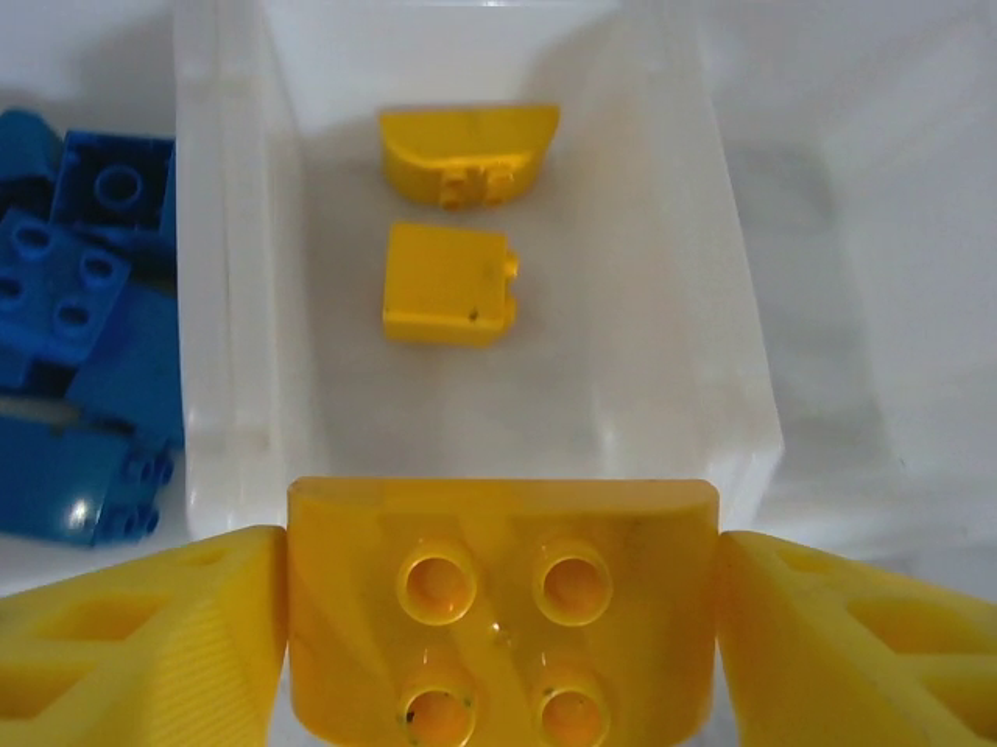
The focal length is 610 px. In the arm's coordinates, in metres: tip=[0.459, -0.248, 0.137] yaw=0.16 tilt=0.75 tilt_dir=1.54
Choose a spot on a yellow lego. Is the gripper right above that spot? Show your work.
Yellow lego: pixel (502, 607)
Where the gripper would land: (502, 560)
Offset right in the picture ≈ -0.003 m
Offset up in the picture ≈ -0.005 m
Picture right, in the arm's axes = (cos(yaw), sin(yaw)) = (cos(0.16), sin(0.16)) = (0.987, 0.159)
Picture up, in the arm's axes = (-sin(yaw), cos(yaw)) = (-0.159, 0.987)
Move = offset right × picture right + offset up × picture up = -0.003 × (0.987, 0.159) + (-0.005) × (-0.159, 0.987) = (-0.002, -0.005) m
Target = tip + move = (0.459, -0.248) + (-0.002, -0.005) = (0.457, -0.253) m
Distance to move = √((-0.002)² + (-0.005)²) = 0.005 m
Lined up (within 0.02 m)? 0.005 < 0.02, so yes
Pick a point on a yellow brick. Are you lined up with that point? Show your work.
Yellow brick: pixel (502, 537)
Where the gripper would land: (502, 560)
Offset right in the picture ≈ -0.003 m
Offset up in the picture ≈ 0.005 m
Picture right, in the arm's axes = (cos(yaw), sin(yaw)) = (cos(0.16), sin(0.16)) = (0.987, 0.159)
Picture up, in the arm's axes = (-sin(yaw), cos(yaw)) = (-0.159, 0.987)
Move = offset right × picture right + offset up × picture up = -0.003 × (0.987, 0.159) + 0.005 × (-0.159, 0.987) = (-0.004, 0.004) m
Target = tip + move = (0.459, -0.248) + (-0.004, 0.004) = (0.455, -0.244) m
Distance to move = √((-0.004)² + 0.004²) = 0.006 m
Lined up (within 0.02 m)? 0.006 < 0.02, so yes
